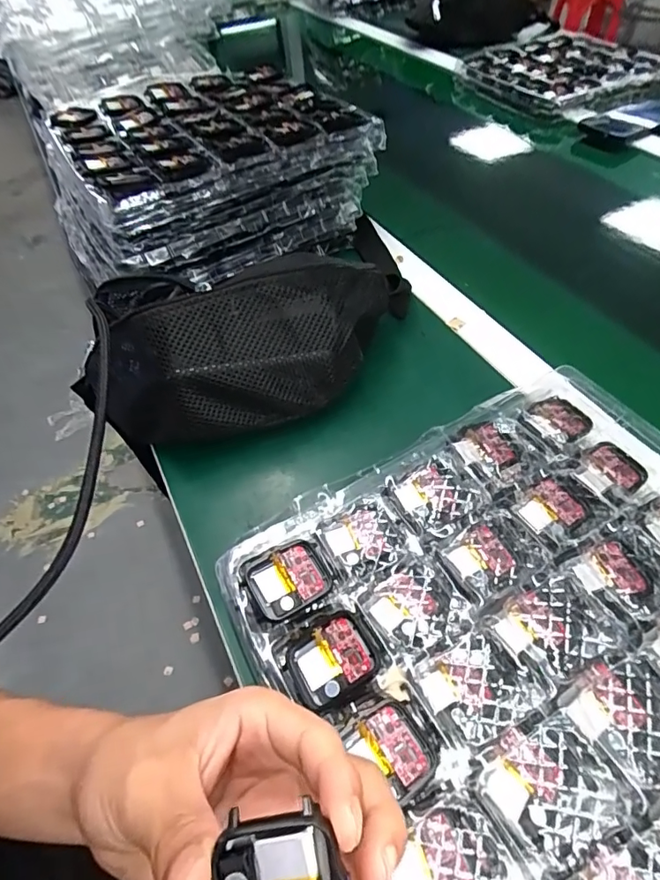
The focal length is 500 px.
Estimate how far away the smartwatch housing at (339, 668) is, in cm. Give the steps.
Edges: (302, 703), (372, 642)
Real span ≈ 4.8 cm
Apparent span = √((372 - 302)² + (703 - 642)²) = 93 px
Depth = focal length · real span / apparent span = 500 · 4.8 / 93 = 25.8 cm
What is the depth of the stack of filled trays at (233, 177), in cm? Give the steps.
Edges: (56, 211), (384, 138)
Real span ≈ 36.8 cm
Apparent span = √((384 - 56)² + (211 - 138)²) = 336 px
Depth = focal length · real span / apparent span = 500 · 36.8 / 336 = 54.8 cm
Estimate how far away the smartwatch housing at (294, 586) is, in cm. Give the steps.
Edges: (253, 600), (321, 560)
Real span ≈ 4.5 cm
Apparent span = √((321 - 253)² + (600 - 560)²) = 79 px
Depth = focal length · real span / apparent span = 500 · 4.5 / 79 = 28.5 cm
